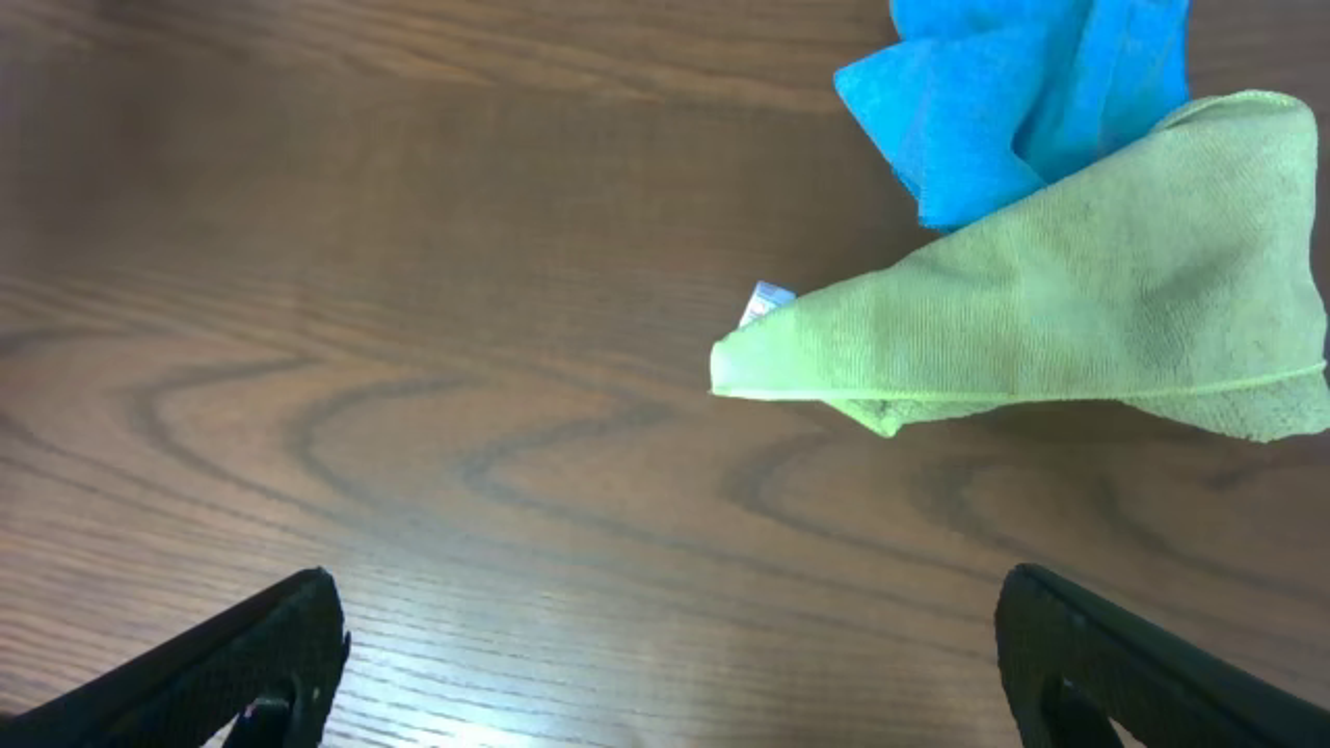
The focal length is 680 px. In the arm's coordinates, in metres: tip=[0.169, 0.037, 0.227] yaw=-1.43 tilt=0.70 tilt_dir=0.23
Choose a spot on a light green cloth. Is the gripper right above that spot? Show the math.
Light green cloth: pixel (1125, 291)
Spot straight below the gripper: (698, 575)
Offset right in the image ≈ 0.192 m
Offset up in the image ≈ 0.122 m
Image right, in the arm's axes = (cos(yaw), sin(yaw)) = (cos(-1.43), sin(-1.43)) = (0.140, -0.990)
Image up, in the arm's axes = (-sin(yaw), cos(yaw)) = (0.990, 0.140)
Move = offset right × image right + offset up × image up = 0.192 × (0.140, -0.990) + 0.122 × (0.990, 0.140) = (0.148, -0.173) m
New position = tip + move = (0.169, 0.037) + (0.148, -0.173) = (0.317, -0.136) m
Length of the move = √(0.148² + (-0.173)²) = 0.228 m
Lined up (within 0.02 m)? 0.228 ≥ 0.02, so no
